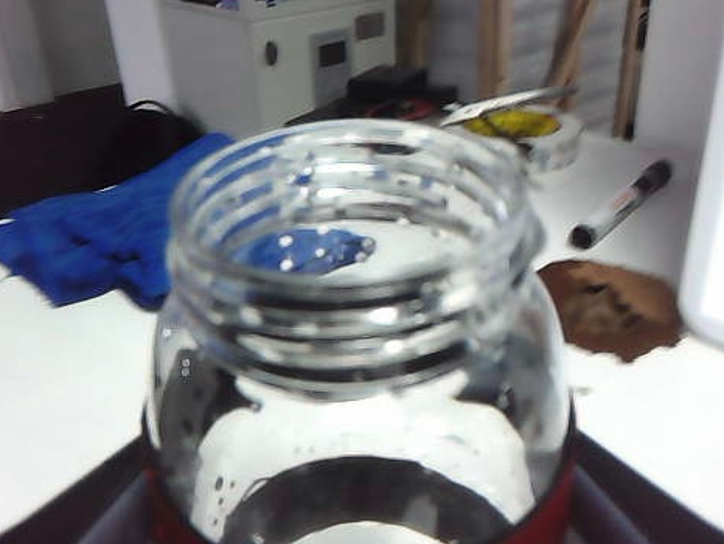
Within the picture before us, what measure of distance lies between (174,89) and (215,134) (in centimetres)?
169.8

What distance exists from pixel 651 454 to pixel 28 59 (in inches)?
160.26

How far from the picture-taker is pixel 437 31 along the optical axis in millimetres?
2548

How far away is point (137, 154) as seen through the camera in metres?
2.073

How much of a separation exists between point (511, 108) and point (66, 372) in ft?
1.454

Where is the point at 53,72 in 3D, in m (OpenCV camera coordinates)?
(-1.687, -1.093, 3.817)

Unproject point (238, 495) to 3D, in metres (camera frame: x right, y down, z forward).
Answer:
(-0.014, 0.026, 0.082)

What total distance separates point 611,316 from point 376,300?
1.117ft

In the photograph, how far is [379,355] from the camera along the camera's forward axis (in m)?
0.082

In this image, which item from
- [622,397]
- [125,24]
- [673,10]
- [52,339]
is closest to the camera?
[622,397]

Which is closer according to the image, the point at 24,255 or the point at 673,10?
the point at 24,255

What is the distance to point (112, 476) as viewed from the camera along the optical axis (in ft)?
0.294

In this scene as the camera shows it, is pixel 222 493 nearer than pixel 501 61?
Yes

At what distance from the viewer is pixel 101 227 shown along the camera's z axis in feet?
1.517

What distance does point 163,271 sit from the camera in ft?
1.266

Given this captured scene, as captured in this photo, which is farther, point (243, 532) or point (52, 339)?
point (52, 339)

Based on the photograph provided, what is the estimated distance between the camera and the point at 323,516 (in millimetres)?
80

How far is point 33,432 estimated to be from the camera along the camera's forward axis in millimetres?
329

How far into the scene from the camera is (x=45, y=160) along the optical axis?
9.635ft

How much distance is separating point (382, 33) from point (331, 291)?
219.2 centimetres

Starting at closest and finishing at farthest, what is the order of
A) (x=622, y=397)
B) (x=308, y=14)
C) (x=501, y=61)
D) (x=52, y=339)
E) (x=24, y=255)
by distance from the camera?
(x=622, y=397) → (x=52, y=339) → (x=24, y=255) → (x=308, y=14) → (x=501, y=61)

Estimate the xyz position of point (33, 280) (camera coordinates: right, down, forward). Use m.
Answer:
(-0.211, 0.005, 0.452)

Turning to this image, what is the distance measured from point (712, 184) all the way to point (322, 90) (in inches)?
70.59
